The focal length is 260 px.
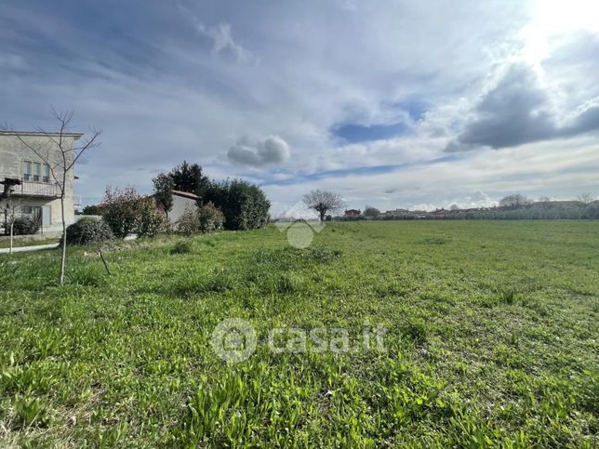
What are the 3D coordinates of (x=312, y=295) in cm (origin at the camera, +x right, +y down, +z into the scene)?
(26, 136, 490)

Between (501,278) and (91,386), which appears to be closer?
(91,386)

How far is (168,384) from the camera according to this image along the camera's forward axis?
218 centimetres

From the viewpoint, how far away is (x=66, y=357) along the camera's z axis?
251 cm

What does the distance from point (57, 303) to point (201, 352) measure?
111 inches

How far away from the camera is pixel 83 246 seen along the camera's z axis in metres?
9.02

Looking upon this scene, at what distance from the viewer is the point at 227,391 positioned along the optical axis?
203 cm

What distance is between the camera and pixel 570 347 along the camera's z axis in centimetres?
302

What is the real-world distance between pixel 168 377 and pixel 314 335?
169 centimetres

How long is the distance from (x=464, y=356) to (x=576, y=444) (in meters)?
1.08

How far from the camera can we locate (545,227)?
25193mm

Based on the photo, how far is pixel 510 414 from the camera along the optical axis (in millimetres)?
1966

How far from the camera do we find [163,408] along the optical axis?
1908 millimetres

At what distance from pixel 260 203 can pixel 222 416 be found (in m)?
24.0

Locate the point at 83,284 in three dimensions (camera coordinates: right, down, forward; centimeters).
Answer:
(-413, 116, 490)

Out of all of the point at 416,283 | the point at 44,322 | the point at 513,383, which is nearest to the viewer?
the point at 513,383

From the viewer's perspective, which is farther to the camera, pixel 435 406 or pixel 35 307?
pixel 35 307

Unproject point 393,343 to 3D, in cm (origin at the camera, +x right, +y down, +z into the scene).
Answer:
(113, 142, 305)

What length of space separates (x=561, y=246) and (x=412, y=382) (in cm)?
1488

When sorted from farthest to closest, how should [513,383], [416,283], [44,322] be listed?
[416,283], [44,322], [513,383]

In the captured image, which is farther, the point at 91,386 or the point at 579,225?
the point at 579,225

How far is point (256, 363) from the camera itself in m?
2.55

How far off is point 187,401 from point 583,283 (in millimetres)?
8241
